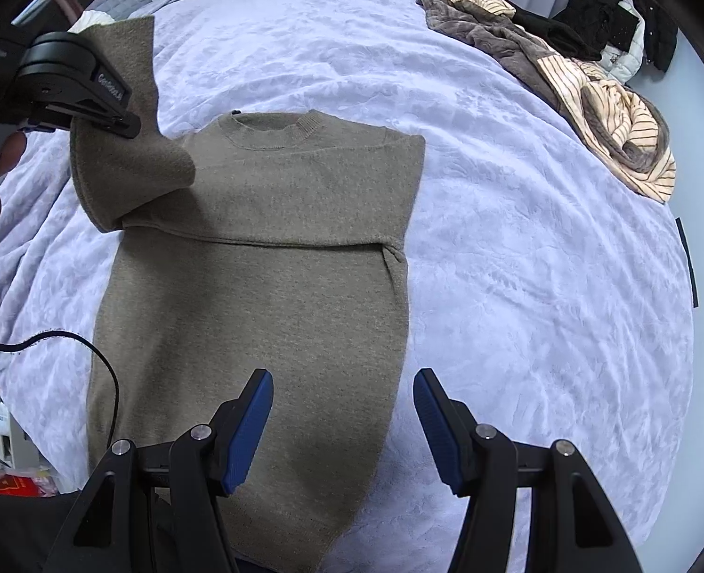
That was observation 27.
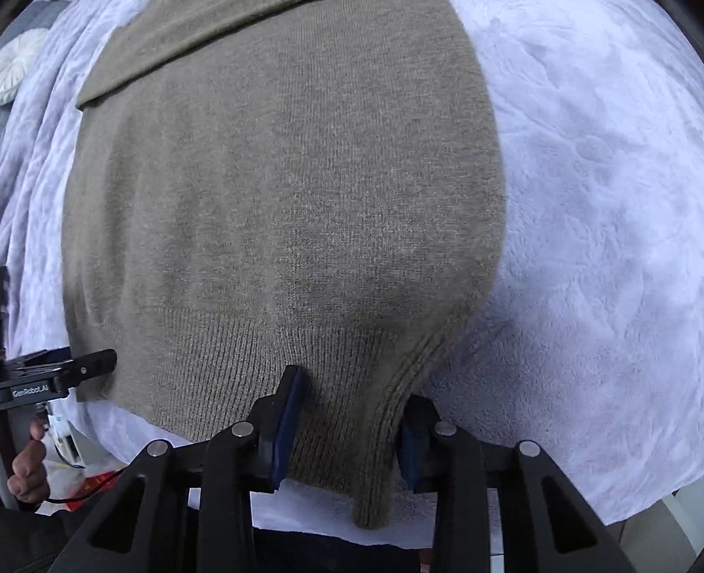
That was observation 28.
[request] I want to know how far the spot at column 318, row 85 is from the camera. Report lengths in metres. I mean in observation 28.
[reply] 0.090 metres.
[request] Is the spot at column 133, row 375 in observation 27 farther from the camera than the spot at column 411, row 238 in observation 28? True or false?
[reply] True.
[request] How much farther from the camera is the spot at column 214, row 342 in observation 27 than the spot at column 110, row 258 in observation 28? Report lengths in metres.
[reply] 0.159 metres.
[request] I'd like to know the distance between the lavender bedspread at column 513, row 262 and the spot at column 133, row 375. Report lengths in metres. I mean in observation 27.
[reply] 0.458 metres.
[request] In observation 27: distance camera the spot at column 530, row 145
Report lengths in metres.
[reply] 0.327 metres.
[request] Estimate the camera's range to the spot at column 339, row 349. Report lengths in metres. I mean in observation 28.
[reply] 0.085 metres.
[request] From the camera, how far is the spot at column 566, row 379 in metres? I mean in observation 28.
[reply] 0.065 metres.
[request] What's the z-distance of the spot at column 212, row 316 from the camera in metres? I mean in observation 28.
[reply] 0.096 metres.
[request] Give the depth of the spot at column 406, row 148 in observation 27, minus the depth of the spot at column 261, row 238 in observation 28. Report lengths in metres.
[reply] 0.245 metres.
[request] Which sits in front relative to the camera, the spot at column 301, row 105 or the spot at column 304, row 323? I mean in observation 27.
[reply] The spot at column 304, row 323.
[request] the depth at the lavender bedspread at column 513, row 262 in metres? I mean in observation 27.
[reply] 0.296 metres.
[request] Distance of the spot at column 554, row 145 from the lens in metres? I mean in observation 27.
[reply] 0.330 metres.
